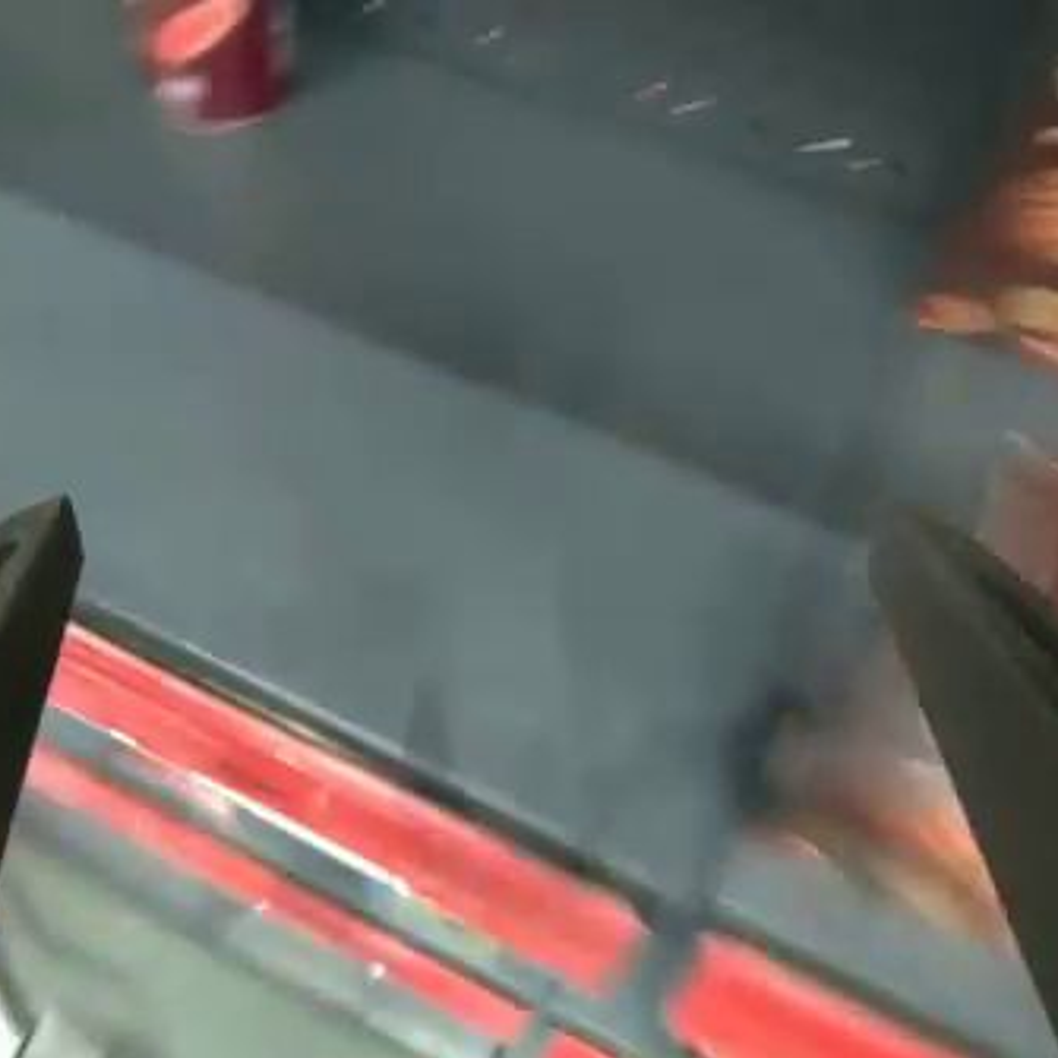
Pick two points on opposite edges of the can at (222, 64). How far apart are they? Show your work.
Physical span ≈ 6.0 cm
Endpoints: (146, 64), (292, 64)
Span in pixels = 292 - 146 = 146 px
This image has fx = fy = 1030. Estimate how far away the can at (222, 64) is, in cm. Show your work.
Depth = focal length · physical span / span in pixels = 1030 · 6.0 / 146 = 42.3 cm
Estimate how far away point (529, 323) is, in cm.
40.2
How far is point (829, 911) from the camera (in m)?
0.305
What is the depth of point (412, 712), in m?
0.333
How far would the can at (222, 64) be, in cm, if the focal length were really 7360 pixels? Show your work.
Depth = focal length · physical span / span in pixels = 7360 · 6.0 / 146 = 302.5 cm
